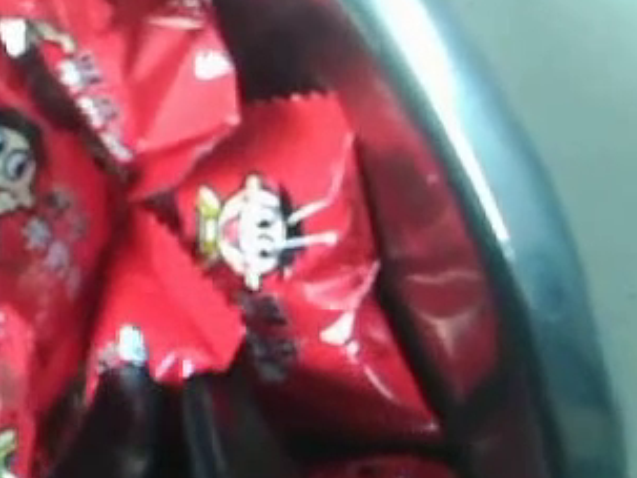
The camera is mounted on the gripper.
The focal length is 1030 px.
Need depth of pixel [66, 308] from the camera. ~124 mm
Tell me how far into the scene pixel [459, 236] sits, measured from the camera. ~107 mm
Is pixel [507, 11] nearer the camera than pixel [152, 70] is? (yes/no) no
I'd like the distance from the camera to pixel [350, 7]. ~96 mm
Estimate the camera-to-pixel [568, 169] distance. ~142 mm
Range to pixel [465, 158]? ~101 mm
